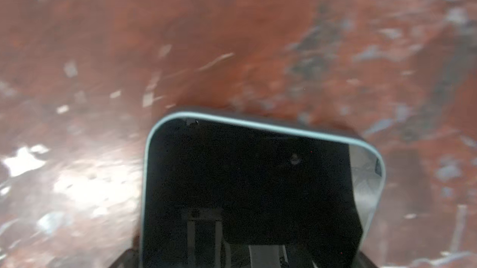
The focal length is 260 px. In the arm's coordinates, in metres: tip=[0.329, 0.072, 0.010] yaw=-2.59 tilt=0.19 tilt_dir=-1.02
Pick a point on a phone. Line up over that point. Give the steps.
Phone: at (250, 201)
Going straight down, the gripper lands at: (236, 261)
Offset right in the picture: about 0.005 m
Offset up in the picture: about 0.025 m
Picture right, in the arm's axes = (cos(yaw), sin(yaw)) = (cos(-2.59), sin(-2.59)) = (-0.852, -0.524)
Picture up, in the arm's axes = (-sin(yaw), cos(yaw)) = (0.524, -0.852)
Move = offset right * picture right + offset up * picture up = 0.005 * (-0.852, -0.524) + 0.025 * (0.524, -0.852) = (0.009, -0.024) m
Target = tip + move = (0.329, 0.072) + (0.009, -0.024) = (0.338, 0.048) m
Distance to move = sqrt(0.009^2 + (-0.024)^2) = 0.026 m
Already lined up (within 0.02 m)? 0.026 >= 0.02, so no
